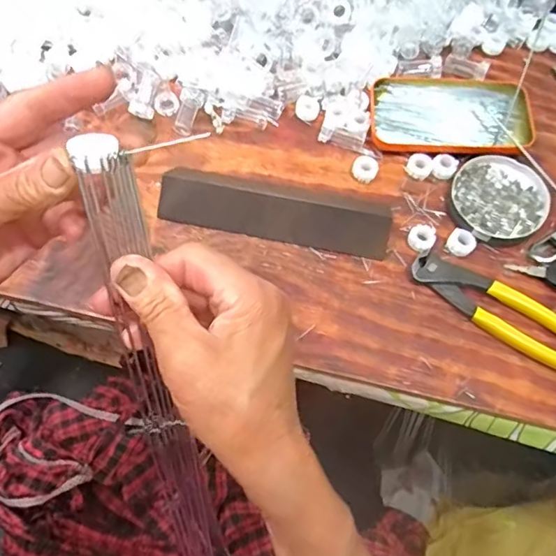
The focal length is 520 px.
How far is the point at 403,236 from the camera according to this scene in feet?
1.46

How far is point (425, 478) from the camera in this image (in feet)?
3.17

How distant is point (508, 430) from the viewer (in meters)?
0.41

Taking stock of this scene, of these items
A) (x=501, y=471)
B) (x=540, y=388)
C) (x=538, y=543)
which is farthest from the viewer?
(x=501, y=471)

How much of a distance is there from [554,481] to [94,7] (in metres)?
1.11

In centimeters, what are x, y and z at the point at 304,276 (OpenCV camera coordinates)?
(2.2, -0.1, 43.2)

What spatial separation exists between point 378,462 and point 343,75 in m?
0.79

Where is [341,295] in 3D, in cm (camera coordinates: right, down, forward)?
(5.2, 1.5, 42.6)

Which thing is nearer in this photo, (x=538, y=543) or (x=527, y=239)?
(x=527, y=239)

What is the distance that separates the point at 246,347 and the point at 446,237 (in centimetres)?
26.1

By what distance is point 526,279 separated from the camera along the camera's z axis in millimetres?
433

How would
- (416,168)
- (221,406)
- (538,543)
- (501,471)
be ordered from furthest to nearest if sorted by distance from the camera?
1. (501,471)
2. (538,543)
3. (416,168)
4. (221,406)

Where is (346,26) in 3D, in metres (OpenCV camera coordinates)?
(0.066, -0.243, 0.504)

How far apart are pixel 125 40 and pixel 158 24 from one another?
0.04 metres

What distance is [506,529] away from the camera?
90.1 cm

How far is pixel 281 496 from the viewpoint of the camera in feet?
0.80

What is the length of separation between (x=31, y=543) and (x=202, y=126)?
408 mm

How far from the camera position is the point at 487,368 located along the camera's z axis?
407mm

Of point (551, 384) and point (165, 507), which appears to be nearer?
point (551, 384)

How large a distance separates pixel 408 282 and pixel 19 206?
0.981 ft

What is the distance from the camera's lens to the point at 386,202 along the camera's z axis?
1.506ft

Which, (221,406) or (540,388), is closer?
(221,406)

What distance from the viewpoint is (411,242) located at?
440mm
